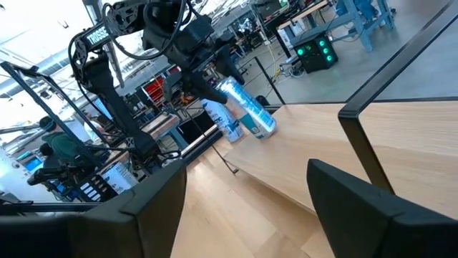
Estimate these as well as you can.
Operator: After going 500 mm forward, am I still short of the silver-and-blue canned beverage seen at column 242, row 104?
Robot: no
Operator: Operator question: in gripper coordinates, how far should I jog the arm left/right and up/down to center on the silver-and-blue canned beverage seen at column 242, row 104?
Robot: right 15 mm, down 57 mm
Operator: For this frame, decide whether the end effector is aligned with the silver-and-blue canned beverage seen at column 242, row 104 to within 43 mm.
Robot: no
